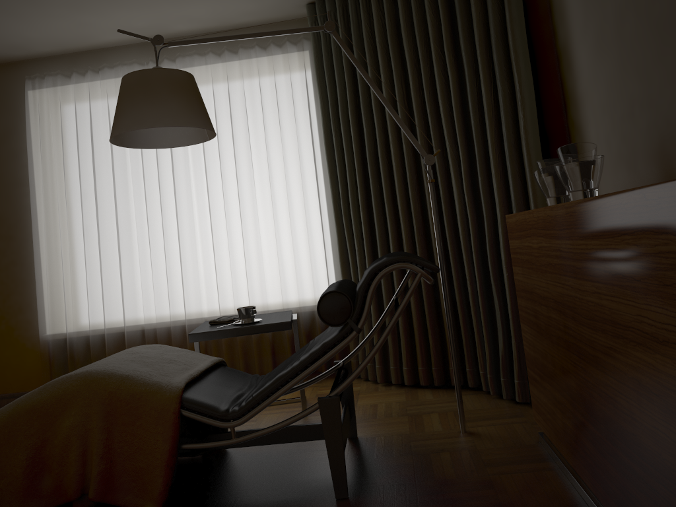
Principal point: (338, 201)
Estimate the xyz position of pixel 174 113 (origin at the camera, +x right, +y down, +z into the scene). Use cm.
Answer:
(-67, -36, 239)

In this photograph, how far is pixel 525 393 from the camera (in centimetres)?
275

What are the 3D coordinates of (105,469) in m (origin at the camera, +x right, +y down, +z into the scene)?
(-0.81, 0.93, 2.02)

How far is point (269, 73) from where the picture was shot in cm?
404

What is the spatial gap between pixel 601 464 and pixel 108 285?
3354mm

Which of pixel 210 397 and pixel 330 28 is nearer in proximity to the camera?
pixel 210 397

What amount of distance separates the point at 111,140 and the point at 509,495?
2049 mm

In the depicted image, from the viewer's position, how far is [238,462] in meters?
2.46

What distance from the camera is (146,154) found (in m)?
4.05

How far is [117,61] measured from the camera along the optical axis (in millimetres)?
4204

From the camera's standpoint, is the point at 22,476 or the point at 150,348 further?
the point at 150,348

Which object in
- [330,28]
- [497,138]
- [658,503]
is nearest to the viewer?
[658,503]

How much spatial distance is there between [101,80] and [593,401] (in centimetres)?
375

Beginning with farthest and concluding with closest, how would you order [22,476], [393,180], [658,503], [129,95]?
[393,180] → [129,95] → [22,476] → [658,503]

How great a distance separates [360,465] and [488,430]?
60 cm

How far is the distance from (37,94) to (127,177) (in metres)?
0.90

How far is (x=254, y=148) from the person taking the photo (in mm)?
4005

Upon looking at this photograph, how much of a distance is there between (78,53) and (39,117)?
1.77 feet

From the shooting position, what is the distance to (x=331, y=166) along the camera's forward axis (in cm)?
381

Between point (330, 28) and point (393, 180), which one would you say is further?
point (393, 180)

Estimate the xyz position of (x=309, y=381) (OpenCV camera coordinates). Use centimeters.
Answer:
(-13, 81, 260)

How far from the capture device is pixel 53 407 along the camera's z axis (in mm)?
2087

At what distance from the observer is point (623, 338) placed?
50.1 inches
